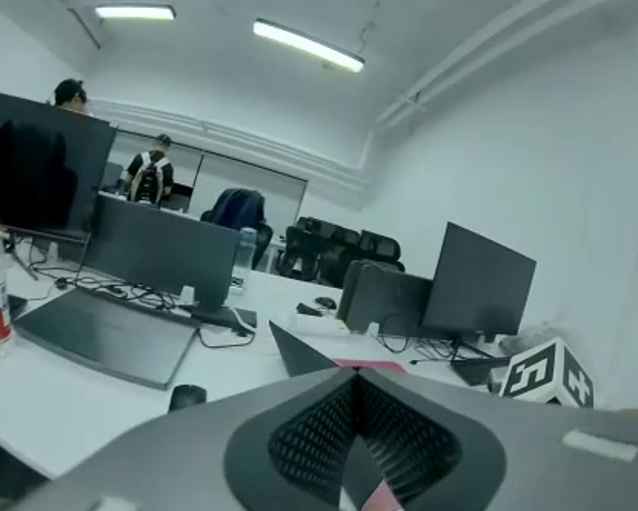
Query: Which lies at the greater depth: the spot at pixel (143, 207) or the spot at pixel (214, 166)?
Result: spot at pixel (214, 166)
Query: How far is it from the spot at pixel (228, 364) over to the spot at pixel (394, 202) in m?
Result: 2.82
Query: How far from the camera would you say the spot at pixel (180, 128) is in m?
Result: 3.07
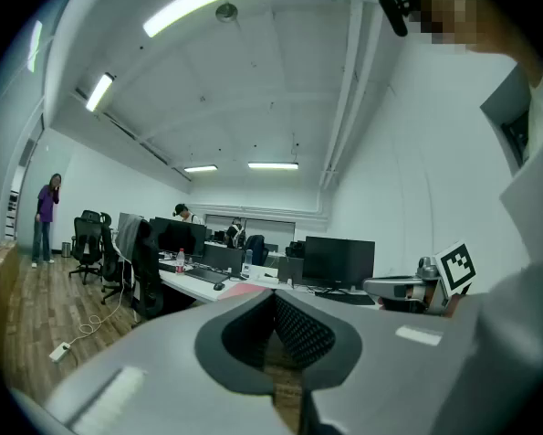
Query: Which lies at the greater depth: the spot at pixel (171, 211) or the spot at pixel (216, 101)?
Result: spot at pixel (171, 211)
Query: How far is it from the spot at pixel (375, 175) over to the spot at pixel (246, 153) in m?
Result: 3.22
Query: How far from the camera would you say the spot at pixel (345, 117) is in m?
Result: 1.72
